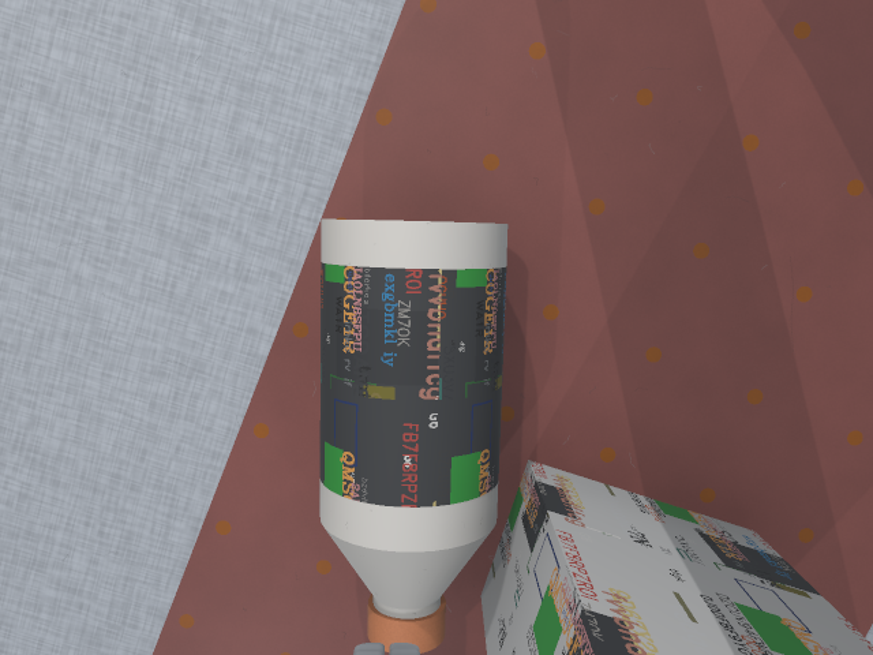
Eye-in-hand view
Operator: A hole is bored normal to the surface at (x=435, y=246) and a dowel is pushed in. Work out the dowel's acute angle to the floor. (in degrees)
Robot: 77
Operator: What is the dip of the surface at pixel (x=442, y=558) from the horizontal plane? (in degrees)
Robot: 41
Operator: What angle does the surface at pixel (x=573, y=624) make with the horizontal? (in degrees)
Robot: 90
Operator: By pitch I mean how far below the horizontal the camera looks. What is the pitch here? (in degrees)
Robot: 82
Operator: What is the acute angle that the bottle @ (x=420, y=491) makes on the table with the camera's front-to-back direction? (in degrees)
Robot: 2
